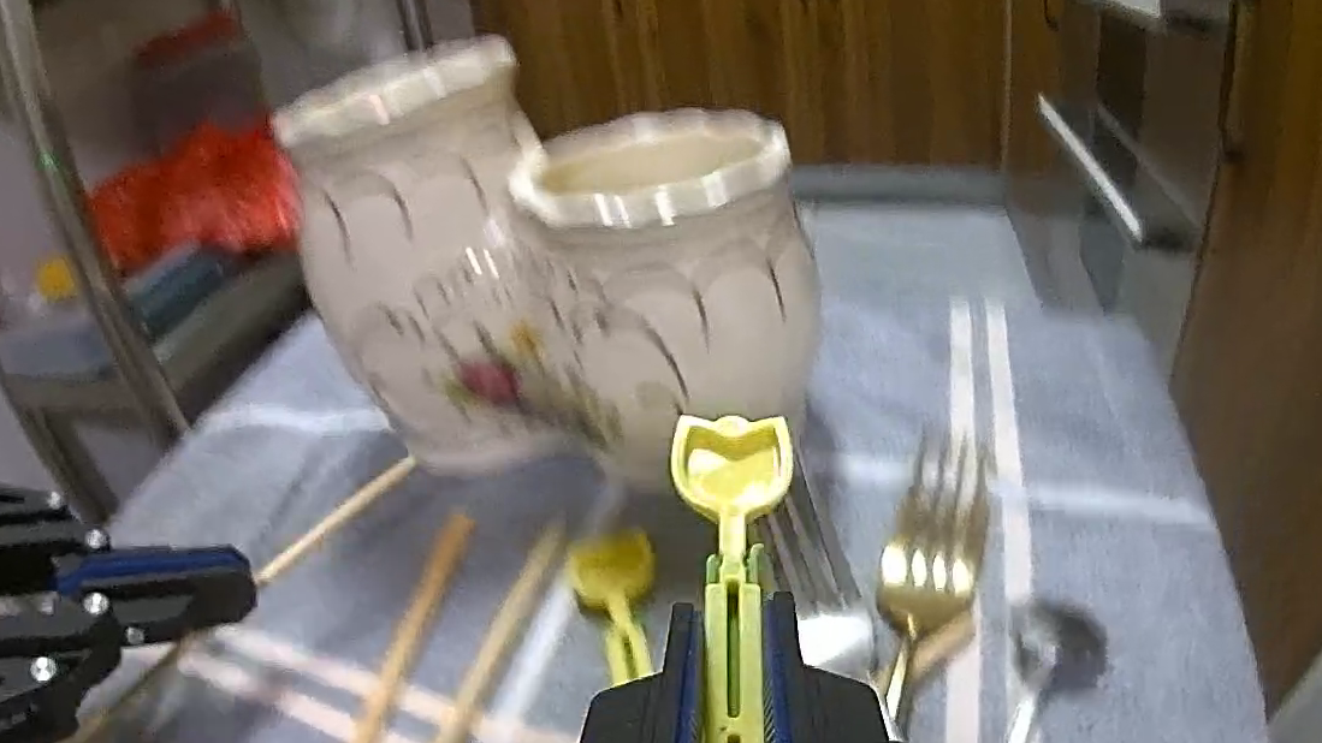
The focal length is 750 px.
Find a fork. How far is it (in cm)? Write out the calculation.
Position in the image: (931, 558)
Edges: (878, 574), (975, 594)
Size in pixels = sqrt((975 - 878)**2 + (594 - 574)**2) = 99 px
True size ~ 2.7 cm
Distance from the camera = focal length * true size / size in pixels = 750 * 2.7 / 99 = 20.5 cm
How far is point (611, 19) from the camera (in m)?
1.427
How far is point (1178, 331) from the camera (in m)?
0.593
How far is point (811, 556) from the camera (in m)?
0.212
